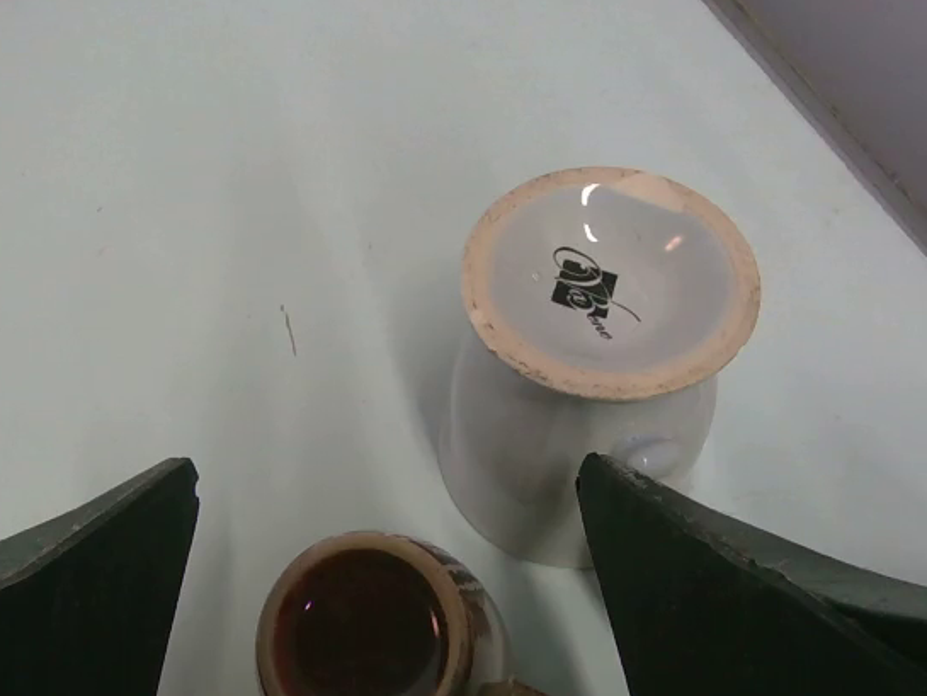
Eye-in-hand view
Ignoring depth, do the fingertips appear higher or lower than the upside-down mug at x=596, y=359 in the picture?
In the picture, the fingertips appear lower than the upside-down mug at x=596, y=359.
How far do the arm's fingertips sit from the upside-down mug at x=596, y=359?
Right now, the upside-down mug at x=596, y=359 is 5.3 centimeters from the gripper tips.
